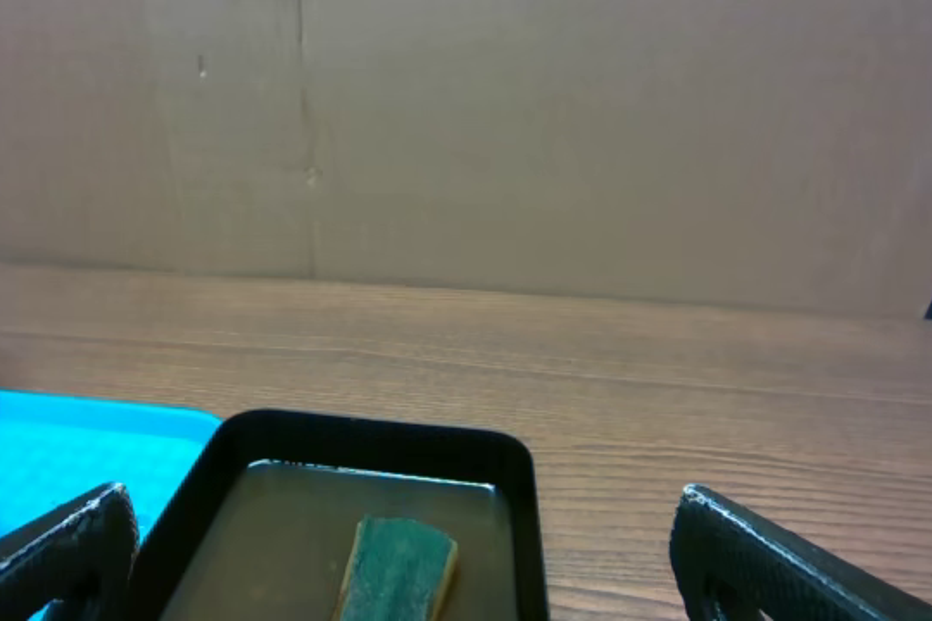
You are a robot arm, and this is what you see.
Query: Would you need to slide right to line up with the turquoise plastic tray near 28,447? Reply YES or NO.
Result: NO
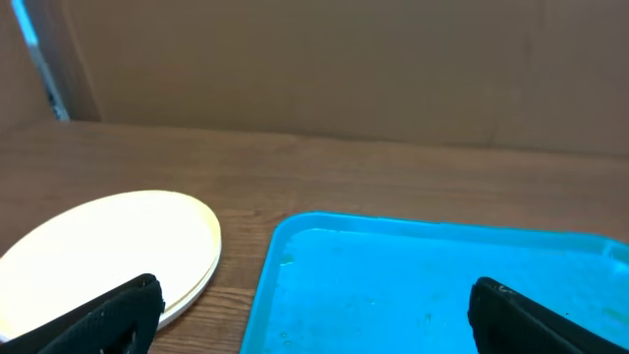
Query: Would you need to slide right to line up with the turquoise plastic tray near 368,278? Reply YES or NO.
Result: YES
